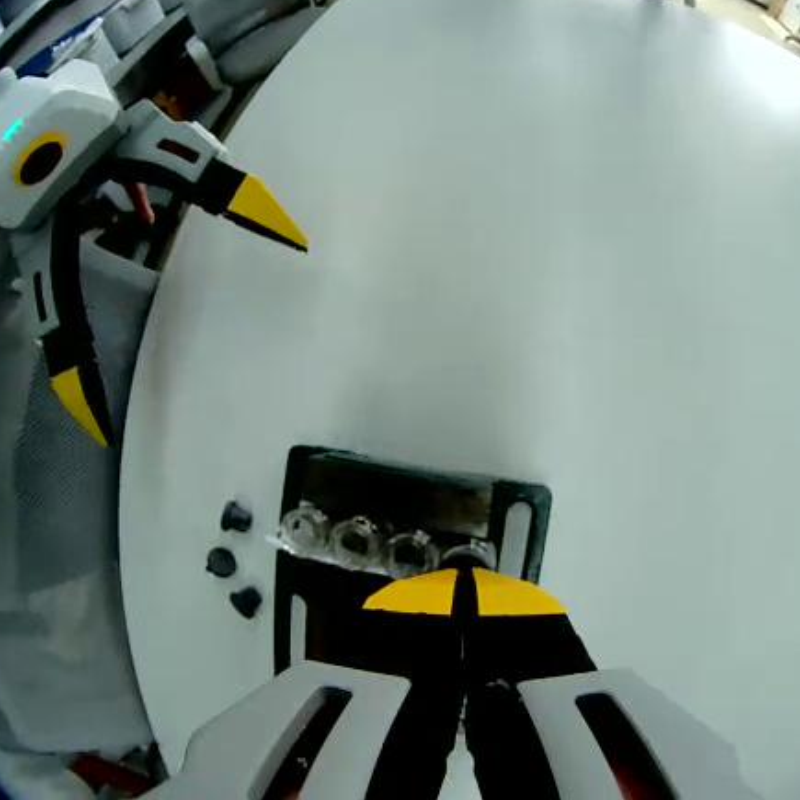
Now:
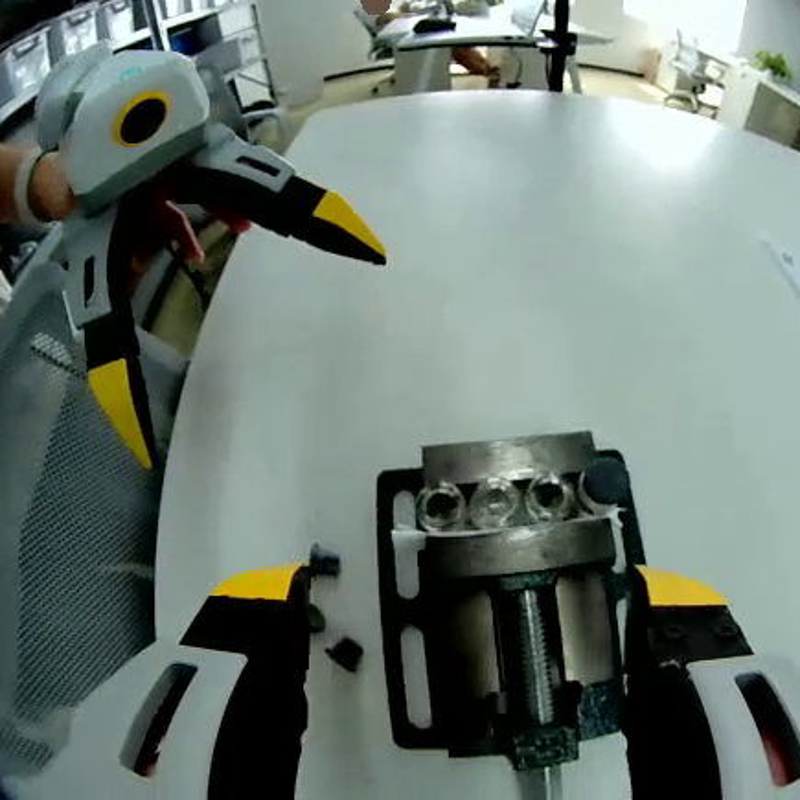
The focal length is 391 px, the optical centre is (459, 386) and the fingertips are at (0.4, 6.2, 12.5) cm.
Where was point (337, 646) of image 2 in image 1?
[242, 592]
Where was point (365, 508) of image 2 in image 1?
[275, 479]
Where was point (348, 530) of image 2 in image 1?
[260, 495]
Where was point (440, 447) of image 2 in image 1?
[327, 457]
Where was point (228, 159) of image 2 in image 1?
[150, 143]
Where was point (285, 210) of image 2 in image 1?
[207, 196]
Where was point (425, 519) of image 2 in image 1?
[295, 536]
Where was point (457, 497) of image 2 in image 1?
[323, 523]
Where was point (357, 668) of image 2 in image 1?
[254, 614]
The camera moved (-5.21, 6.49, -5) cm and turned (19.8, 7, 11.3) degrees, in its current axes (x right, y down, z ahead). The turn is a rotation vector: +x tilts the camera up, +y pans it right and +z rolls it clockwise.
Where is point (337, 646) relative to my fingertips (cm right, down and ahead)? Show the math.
Same point in image 1: (242, 592)
Lens distortion: too large to triangulate
Depth by eye ≈ 15.6 cm
Right of the camera ≈ -6.1 cm
Down from the camera ≈ 12.9 cm
From the fingertips = (right, down, depth) − fingertips = (-6.1, 12.9, 15.6) − (0.4, 6.2, 12.5) = (-6.5, 6.7, 3.1) cm
Between the fingers? no
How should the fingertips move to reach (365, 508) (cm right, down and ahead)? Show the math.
Same point in image 1: (275, 479)
Lens distortion: large, but it mostly cancels out here
Without the rotation = (275, 479) rotated by (-19.8, -7, -11.3) degrees = (214, 708)
Shift in y = 708 − 508 = 200 px
Pixels from centre = 708 − 386 = 322 px
Depth = (focal length × move down − pixels from centre × move ahead) / shift = (391 × 6.49 − 322 × (-5)) / 200 = (2537.59 − (-1610)) / 200 = 4147.59 / 200 = 20.7 cm
Right of the camera ≈ -5.3 cm
Down from the camera ≈ 6.8 cm
From the fingertips = (right, down, depth) − fingertips = (-5.3, 6.8, 20.7) − (0.4, 6.2, 12.5) = (-5.7, 0.6, 8.2) cm
Between the fingers? no
